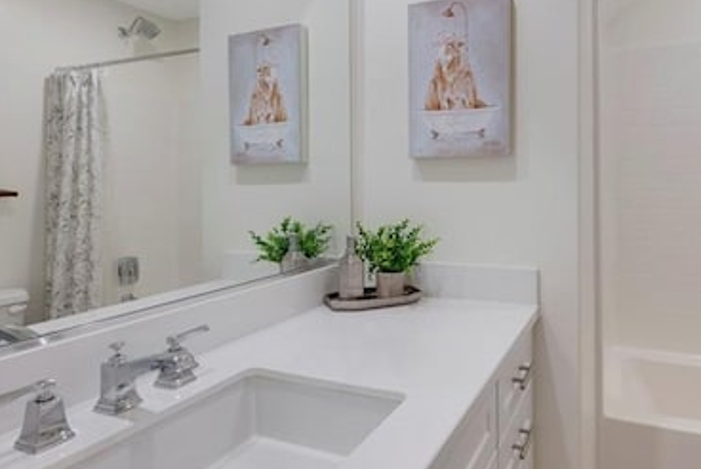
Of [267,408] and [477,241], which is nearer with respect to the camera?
[267,408]

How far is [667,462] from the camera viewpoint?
161 centimetres

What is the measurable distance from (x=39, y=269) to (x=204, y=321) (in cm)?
35

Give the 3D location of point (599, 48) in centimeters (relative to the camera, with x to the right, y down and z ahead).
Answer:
(102, -76, 185)

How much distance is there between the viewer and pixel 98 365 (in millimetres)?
988

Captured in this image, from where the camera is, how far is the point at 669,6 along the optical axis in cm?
209

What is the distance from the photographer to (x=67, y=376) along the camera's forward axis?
0.94 meters

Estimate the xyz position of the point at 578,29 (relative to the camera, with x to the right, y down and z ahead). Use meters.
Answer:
(0.65, -0.58, 1.30)

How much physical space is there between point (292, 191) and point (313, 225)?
142mm

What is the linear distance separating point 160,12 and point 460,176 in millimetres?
899

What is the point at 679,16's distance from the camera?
6.82 feet

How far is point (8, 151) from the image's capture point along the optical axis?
883mm

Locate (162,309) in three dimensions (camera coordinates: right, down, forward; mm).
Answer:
(-376, 147, 1142)

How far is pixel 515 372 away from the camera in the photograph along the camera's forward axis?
48.3 inches

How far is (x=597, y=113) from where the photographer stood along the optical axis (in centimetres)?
169

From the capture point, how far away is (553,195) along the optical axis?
4.50 ft

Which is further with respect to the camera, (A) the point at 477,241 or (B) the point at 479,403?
(A) the point at 477,241

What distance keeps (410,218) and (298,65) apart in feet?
1.92

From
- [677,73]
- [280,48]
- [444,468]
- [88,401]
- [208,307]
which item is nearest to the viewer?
[444,468]

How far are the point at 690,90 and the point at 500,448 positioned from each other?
6.47 ft

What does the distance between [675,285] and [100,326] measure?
2322 millimetres

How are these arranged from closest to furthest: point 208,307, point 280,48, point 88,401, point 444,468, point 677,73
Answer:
point 444,468, point 88,401, point 208,307, point 280,48, point 677,73

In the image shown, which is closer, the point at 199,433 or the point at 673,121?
the point at 199,433
